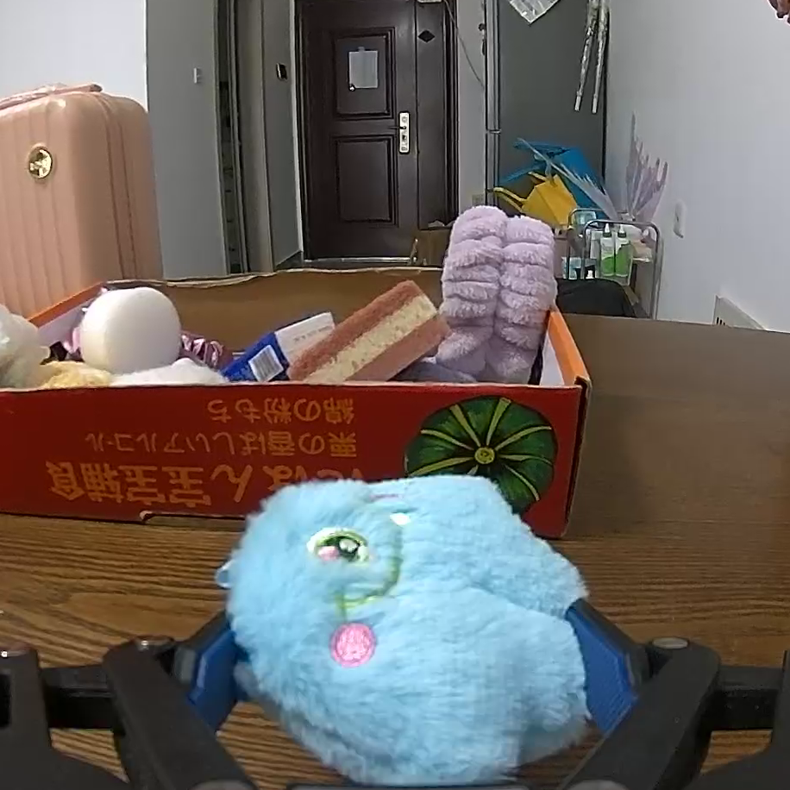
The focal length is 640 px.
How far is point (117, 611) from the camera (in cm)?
22.3
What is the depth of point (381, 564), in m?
0.122
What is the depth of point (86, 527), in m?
0.273
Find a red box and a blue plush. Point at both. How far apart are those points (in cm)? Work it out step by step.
Red box: at (58, 453), depth: about 25.7 cm
Blue plush: at (403, 632), depth: about 11.2 cm
Offset across the image: about 16.1 cm
Depth offset = 25.7 - 11.2 = 14.5 cm
Distance = sqrt(offset across the image^2 + depth offset^2) = sqrt(16.1^2 + 14.5^2) = 21.7 cm
